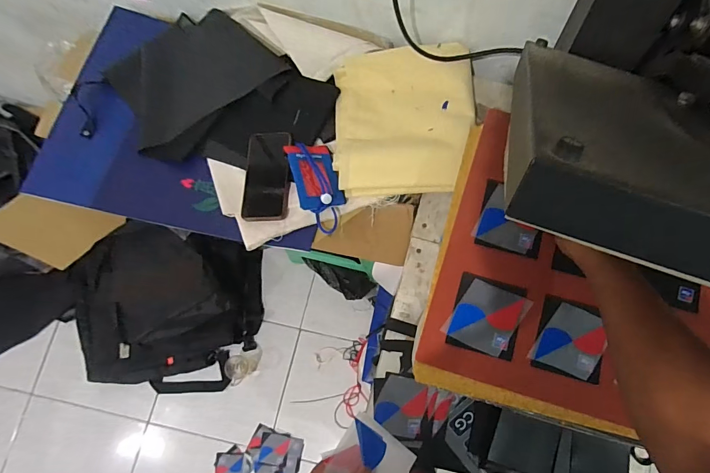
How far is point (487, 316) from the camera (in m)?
0.49
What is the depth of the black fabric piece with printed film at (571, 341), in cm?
49.2
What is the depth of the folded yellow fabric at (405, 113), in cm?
66.1
